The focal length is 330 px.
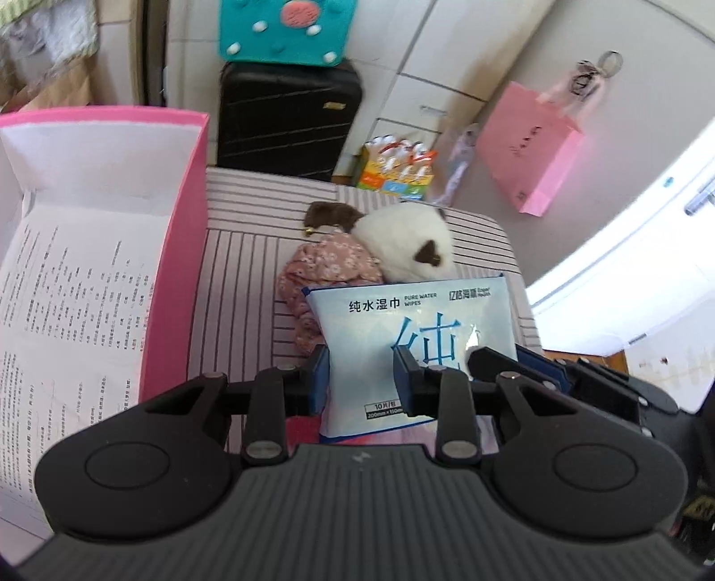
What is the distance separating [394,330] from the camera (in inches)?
6.69

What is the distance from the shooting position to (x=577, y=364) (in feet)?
0.55

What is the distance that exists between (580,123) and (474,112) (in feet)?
1.61

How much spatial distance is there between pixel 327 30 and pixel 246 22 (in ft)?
0.61

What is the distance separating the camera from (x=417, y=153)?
113.5 centimetres

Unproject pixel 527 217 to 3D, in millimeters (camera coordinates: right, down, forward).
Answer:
(461, -161, 828)

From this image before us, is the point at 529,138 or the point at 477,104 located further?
the point at 477,104

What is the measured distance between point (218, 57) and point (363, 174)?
63.0 cm

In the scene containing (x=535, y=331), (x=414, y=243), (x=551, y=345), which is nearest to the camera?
(x=414, y=243)

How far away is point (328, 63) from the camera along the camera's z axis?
682mm

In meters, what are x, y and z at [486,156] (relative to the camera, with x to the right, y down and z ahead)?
(0.372, -0.351, 0.887)

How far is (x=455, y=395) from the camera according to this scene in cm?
8.5

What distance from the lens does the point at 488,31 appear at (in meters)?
0.76

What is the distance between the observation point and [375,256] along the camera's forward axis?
0.26m

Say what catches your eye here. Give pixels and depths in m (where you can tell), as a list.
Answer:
- pink floral cloth doll (326, 268): 0.225 m
- open pink box (179, 250)
- striped table (250, 250): 0.267 m
- pink paper bag (532, 157): 0.717 m
- white plush toy (402, 246): 0.244 m

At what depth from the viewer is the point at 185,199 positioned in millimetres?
156

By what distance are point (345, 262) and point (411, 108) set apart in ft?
3.23

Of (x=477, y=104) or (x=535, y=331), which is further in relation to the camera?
(x=477, y=104)
